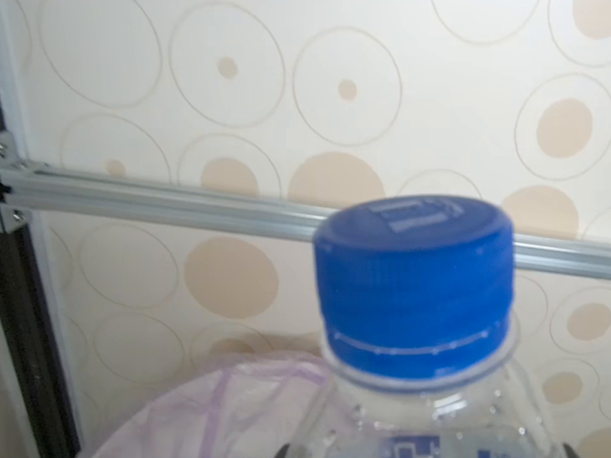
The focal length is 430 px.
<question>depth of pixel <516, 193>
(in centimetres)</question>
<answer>42.8</answer>
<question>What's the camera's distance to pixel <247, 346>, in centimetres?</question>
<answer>58.8</answer>
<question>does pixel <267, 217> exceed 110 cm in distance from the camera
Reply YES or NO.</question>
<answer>NO</answer>
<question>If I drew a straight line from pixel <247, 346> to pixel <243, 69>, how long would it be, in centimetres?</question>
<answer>31.8</answer>
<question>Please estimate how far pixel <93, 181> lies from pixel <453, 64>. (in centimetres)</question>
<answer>37.0</answer>
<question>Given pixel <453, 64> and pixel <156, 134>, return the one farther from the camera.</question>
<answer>pixel <156, 134></answer>
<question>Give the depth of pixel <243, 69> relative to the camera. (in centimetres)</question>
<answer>43.7</answer>
